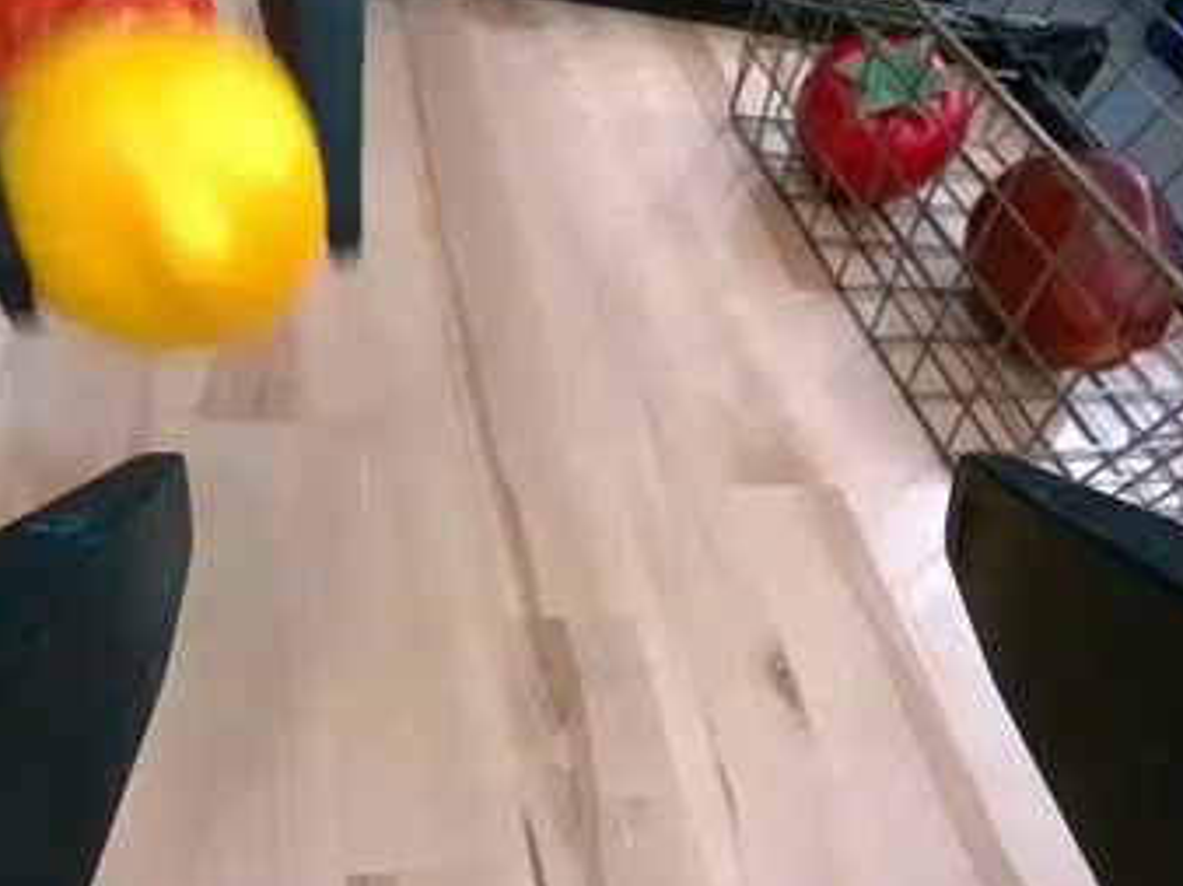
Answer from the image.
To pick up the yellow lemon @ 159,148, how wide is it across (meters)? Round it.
Looks like 0.05 m.

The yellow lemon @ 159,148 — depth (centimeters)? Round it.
About 16 cm.

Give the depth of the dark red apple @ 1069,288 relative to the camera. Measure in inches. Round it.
Approximately 17 in.

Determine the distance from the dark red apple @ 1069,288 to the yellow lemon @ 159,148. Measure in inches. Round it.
They're about 15 in apart.

